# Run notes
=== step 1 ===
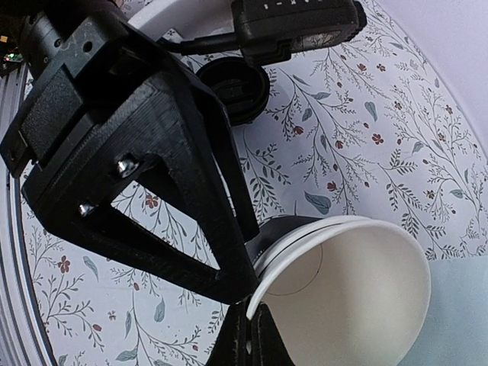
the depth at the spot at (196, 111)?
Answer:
About 7.2 cm.
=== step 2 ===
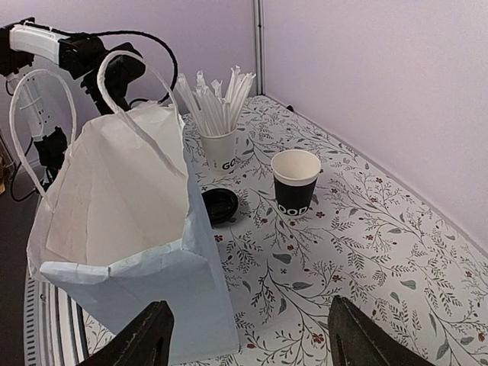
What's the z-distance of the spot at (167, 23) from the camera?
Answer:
About 72.7 cm.
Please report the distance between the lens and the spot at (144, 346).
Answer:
About 6.6 cm.
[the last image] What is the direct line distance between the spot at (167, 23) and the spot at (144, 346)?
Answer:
About 90.3 cm.
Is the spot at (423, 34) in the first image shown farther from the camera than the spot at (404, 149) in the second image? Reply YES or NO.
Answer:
NO.
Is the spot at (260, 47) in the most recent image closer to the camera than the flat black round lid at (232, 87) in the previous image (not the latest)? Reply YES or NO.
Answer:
NO.
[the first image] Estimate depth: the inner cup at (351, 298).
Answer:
About 13.6 cm.
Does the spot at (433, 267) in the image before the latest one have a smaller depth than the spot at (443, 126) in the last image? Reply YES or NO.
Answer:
YES.
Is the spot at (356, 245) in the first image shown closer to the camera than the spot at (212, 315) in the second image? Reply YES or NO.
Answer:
YES.
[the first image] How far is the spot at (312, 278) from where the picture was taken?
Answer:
About 17.1 cm.
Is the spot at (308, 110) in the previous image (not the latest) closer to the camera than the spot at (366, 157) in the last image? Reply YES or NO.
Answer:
YES.
